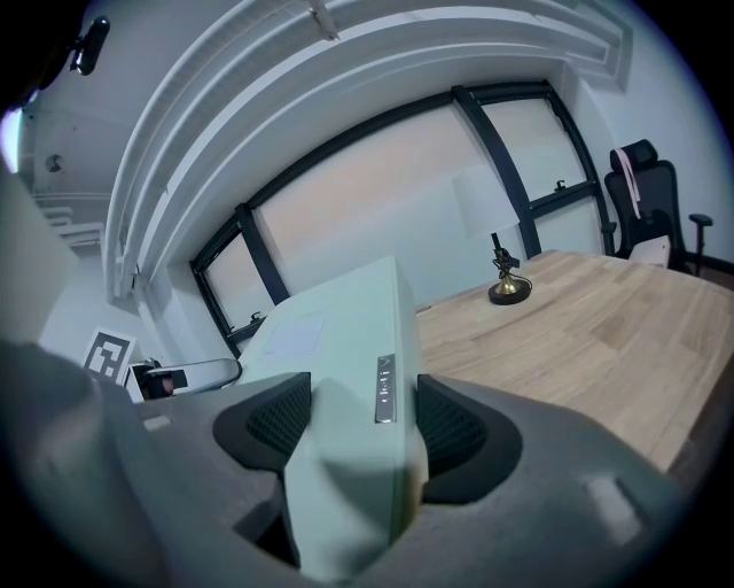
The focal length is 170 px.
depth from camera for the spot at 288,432 Approximately 67 millimeters
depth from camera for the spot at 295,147 Approximately 772 millimeters
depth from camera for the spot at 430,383 Approximately 76 millimeters
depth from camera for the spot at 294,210 Approximately 1033 millimeters
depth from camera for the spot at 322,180 Approximately 950 millimeters
